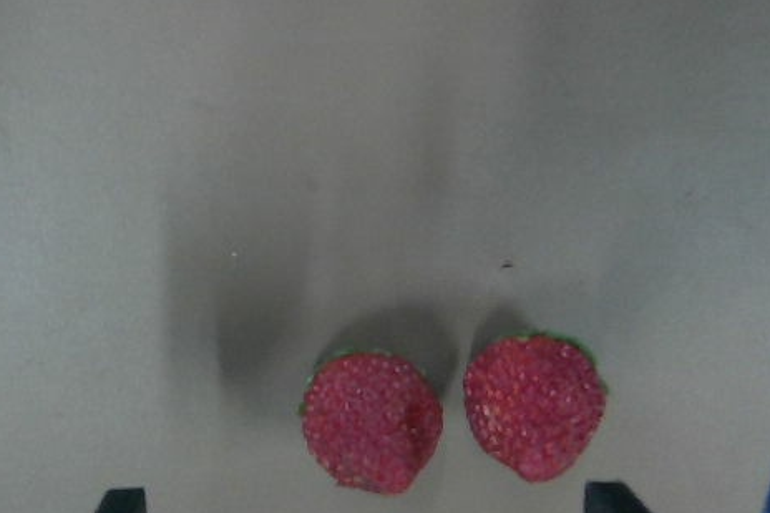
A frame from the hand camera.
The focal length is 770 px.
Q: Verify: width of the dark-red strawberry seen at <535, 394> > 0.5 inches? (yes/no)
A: yes
